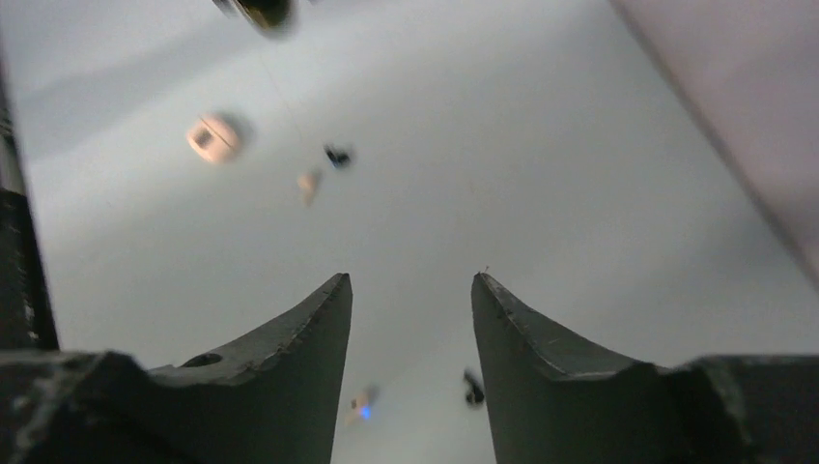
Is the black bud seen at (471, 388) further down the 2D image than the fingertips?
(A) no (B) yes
(B) yes
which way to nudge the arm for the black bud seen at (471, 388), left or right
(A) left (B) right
(B) right
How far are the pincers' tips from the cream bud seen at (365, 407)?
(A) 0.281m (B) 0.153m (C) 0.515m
(A) 0.281m
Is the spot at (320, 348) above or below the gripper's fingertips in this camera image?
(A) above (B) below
(B) below
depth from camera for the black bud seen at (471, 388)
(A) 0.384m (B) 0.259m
(A) 0.384m
